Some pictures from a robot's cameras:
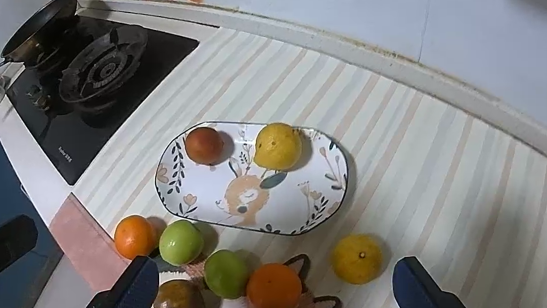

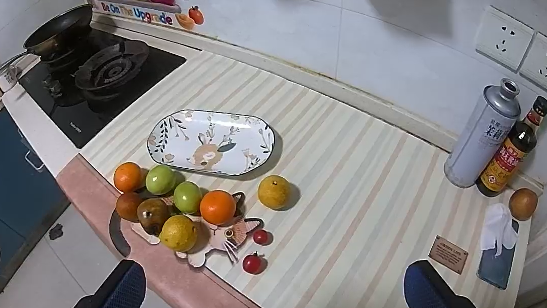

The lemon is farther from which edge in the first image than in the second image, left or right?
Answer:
Left.
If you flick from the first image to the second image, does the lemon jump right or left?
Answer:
Left.
